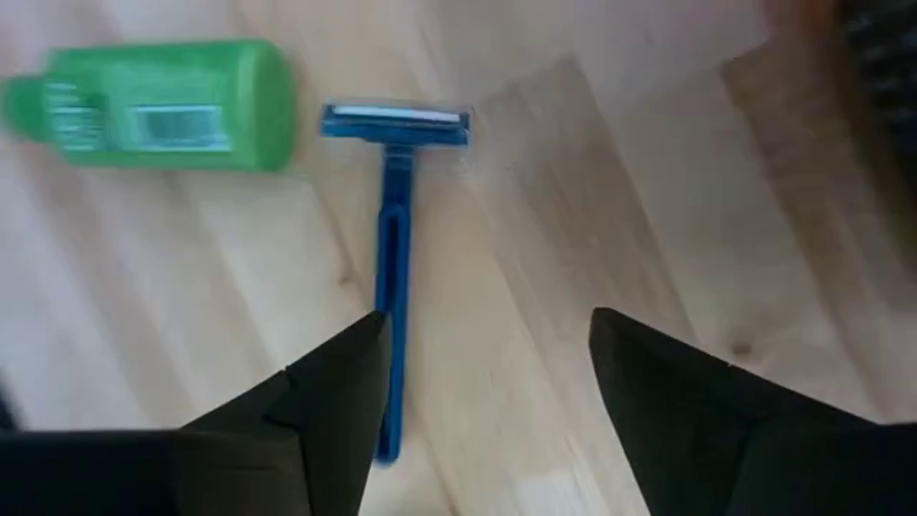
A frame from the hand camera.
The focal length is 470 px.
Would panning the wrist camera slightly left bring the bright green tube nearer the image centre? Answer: yes
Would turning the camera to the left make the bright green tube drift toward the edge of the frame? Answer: no
